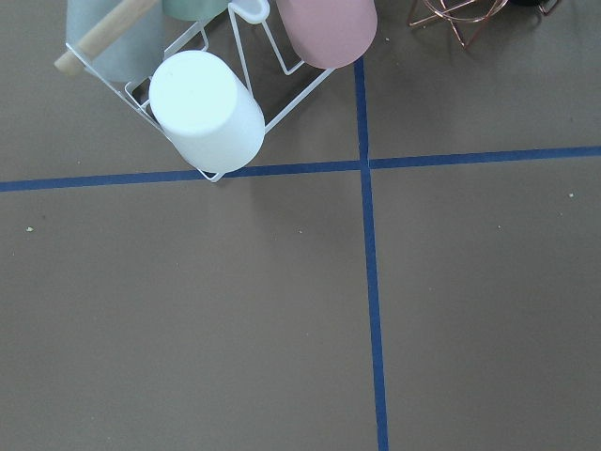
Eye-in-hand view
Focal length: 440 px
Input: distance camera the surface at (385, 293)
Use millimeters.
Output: 426 millimeters.
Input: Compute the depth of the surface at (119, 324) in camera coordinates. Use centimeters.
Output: 43.5 centimeters.
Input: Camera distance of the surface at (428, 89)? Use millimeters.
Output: 439 millimeters.
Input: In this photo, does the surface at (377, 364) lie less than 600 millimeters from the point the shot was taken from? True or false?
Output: True.
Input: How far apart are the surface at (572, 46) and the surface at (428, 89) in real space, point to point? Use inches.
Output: 5.9 inches.
